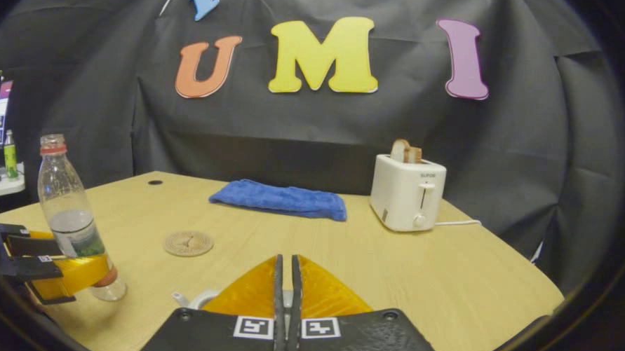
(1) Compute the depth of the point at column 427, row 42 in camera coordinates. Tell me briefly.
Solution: Depth: 50.0 centimeters.
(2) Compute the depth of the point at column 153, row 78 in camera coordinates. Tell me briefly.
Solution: Depth: 76.1 centimeters.
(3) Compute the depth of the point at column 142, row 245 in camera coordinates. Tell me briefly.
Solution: Depth: 29.5 centimeters.
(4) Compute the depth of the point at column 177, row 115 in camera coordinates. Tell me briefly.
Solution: Depth: 76.6 centimeters.
